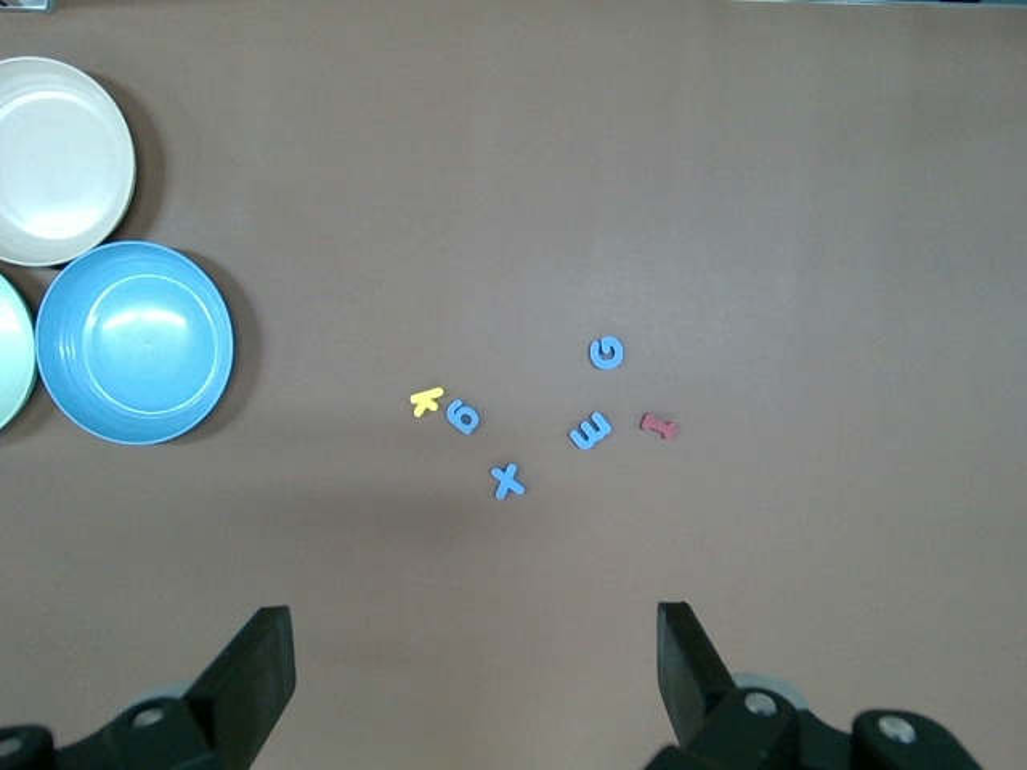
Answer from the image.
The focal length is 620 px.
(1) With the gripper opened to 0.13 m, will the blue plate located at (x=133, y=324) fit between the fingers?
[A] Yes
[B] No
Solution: [B] No
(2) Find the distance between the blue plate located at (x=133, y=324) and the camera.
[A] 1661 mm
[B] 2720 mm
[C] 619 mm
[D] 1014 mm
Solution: [C] 619 mm
